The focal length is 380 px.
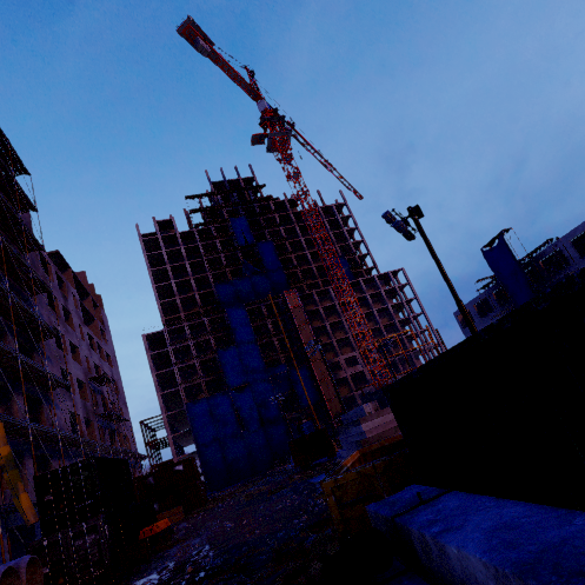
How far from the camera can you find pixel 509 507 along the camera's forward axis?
218 cm

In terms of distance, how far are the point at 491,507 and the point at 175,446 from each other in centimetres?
7616

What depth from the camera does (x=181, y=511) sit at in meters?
31.5

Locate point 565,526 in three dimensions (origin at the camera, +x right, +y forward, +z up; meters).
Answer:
(1.34, 1.68, -1.15)

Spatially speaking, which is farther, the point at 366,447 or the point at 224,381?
the point at 224,381

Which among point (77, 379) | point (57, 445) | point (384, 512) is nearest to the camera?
point (384, 512)

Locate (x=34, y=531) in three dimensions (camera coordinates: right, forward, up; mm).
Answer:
(-14256, 20615, -13433)

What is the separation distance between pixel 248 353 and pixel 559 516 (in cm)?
7306

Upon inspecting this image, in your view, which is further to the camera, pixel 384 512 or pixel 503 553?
pixel 384 512

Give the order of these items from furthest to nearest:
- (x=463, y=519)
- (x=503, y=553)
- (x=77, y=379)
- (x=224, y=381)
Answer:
(x=224, y=381) → (x=77, y=379) → (x=463, y=519) → (x=503, y=553)

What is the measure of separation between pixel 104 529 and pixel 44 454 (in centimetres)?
1452

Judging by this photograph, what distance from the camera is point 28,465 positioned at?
2233 cm

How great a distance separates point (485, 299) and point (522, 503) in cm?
5891

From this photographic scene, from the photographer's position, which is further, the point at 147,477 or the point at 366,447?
the point at 147,477

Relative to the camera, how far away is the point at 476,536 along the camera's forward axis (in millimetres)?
1971

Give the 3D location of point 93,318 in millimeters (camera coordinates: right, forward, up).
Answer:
(-27619, 54114, -4101)

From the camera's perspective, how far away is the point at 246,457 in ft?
213

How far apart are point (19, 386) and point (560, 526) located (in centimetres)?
2984

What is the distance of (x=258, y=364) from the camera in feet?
238

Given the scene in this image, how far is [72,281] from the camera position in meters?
48.5

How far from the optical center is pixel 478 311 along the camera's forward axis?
5614 cm

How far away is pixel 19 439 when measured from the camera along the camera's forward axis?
2226 centimetres

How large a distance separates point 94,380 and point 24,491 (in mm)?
29476
